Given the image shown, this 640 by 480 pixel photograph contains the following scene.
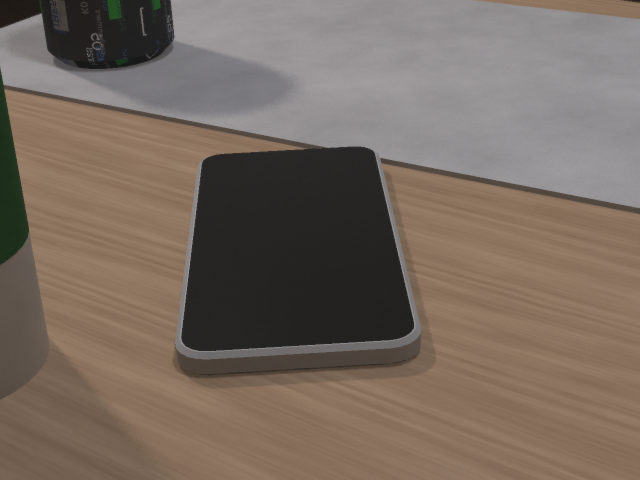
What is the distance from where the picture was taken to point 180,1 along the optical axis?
27.18 inches

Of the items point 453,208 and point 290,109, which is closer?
point 453,208

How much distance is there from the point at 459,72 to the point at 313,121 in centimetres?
9.2

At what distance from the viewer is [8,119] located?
0.312 m

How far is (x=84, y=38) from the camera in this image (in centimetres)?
56.7

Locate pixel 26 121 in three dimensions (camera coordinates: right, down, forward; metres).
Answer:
(-0.136, -0.055, 0.523)

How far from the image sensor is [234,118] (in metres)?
0.509

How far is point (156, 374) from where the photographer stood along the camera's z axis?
0.331 meters

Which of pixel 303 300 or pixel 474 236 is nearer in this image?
pixel 303 300

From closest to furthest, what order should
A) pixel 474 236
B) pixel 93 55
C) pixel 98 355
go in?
pixel 98 355, pixel 474 236, pixel 93 55

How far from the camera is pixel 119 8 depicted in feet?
1.843

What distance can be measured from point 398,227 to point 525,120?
4.43 inches

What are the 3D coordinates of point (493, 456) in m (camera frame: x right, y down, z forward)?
(0.045, 0.056, 0.291)

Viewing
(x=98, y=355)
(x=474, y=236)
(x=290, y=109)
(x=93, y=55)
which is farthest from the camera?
(x=93, y=55)

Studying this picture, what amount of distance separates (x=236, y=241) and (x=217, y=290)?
0.034 meters

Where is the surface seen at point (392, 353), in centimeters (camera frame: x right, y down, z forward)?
(2.1, 3.3, 32.7)

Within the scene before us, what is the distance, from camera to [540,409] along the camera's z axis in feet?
1.010

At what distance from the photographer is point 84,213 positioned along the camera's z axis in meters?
0.431

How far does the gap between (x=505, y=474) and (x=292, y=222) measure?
5.63 inches

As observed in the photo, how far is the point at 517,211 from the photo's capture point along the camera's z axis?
1.369ft

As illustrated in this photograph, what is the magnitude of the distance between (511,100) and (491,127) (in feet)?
0.114

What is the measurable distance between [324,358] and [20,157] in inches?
8.48

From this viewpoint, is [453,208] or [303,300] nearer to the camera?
[303,300]
